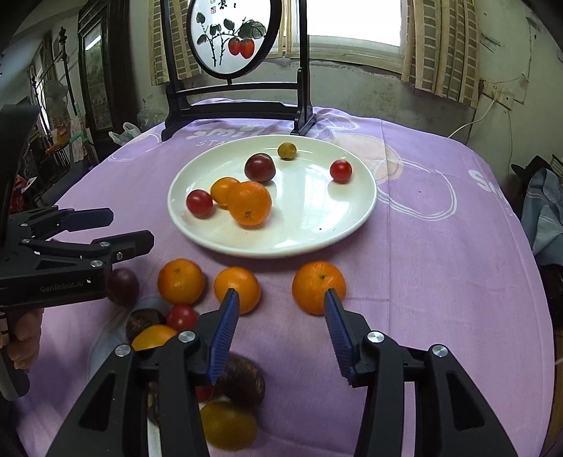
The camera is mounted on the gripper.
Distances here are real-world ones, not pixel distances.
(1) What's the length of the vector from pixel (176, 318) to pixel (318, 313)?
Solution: 11.3 cm
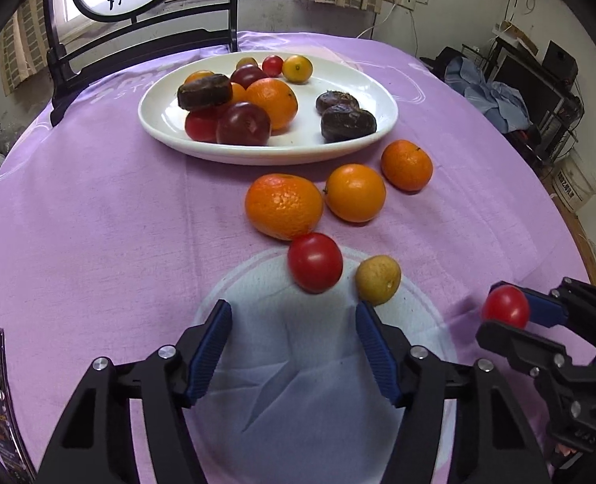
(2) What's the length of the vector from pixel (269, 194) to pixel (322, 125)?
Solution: 8.6 cm
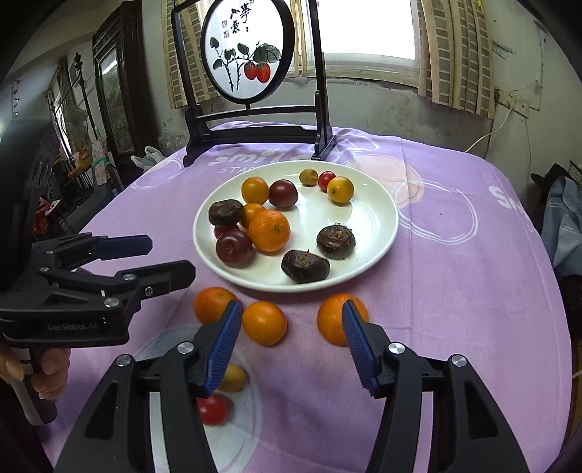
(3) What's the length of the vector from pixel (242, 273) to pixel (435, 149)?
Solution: 49.9 cm
